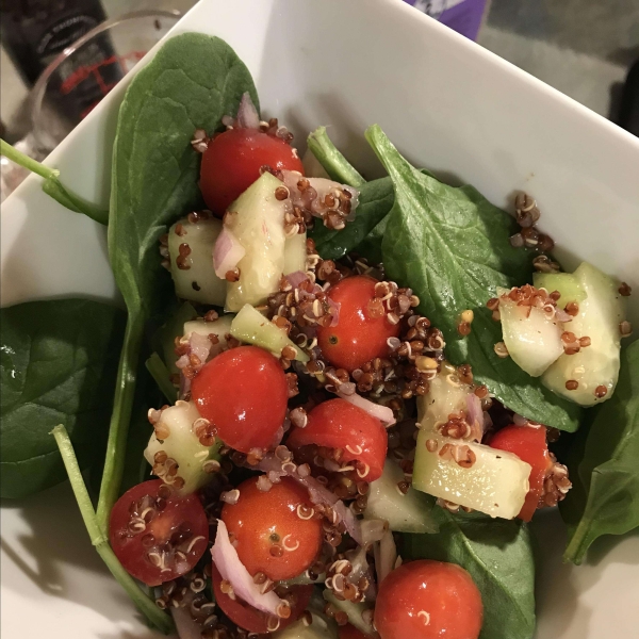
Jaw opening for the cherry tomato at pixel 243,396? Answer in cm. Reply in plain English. 2.3 cm
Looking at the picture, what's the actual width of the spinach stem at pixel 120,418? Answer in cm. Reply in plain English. Just about 0.4 cm.
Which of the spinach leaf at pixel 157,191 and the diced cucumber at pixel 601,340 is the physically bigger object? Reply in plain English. The spinach leaf is the bigger object.
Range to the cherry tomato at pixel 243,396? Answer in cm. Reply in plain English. The depth is 22.1 cm.
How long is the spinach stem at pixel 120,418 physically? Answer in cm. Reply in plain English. I'd put the spinach stem at pixel 120,418 at 5.5 cm.
